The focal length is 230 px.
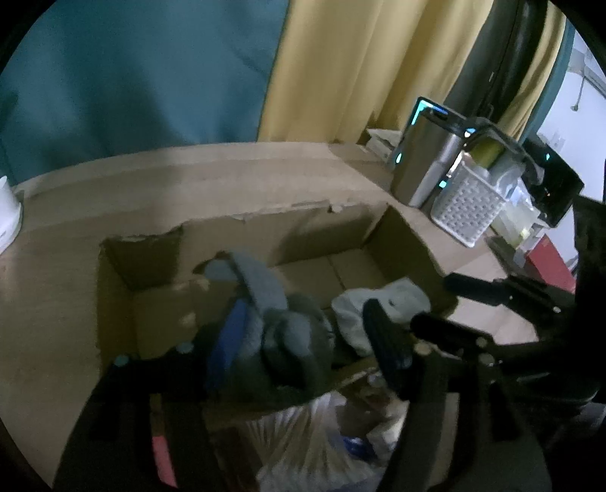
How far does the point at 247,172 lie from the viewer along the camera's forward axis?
1.083 ft

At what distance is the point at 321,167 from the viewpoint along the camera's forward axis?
0.382m

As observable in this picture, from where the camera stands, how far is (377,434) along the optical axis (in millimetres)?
116

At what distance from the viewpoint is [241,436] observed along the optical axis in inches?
4.30

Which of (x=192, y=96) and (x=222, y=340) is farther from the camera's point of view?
(x=192, y=96)

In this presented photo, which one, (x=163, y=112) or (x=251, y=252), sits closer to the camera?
(x=251, y=252)

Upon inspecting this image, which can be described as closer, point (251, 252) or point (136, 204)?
point (251, 252)

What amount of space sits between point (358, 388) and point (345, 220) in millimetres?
146

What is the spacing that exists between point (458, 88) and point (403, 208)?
77.2 cm

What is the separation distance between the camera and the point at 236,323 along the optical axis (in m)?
0.093

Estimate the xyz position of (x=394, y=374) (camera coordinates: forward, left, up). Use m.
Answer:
(0.067, -0.033, -0.045)

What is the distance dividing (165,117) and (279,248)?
30.3 cm

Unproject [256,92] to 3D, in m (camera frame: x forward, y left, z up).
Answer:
(0.322, 0.075, 0.255)

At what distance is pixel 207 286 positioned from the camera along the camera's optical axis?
0.190 metres

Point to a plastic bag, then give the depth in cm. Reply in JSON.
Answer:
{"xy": [311, 439], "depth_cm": 10.2}

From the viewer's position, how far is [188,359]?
6.8cm

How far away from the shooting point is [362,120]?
0.465 metres

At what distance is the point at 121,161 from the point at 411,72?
2.012 feet
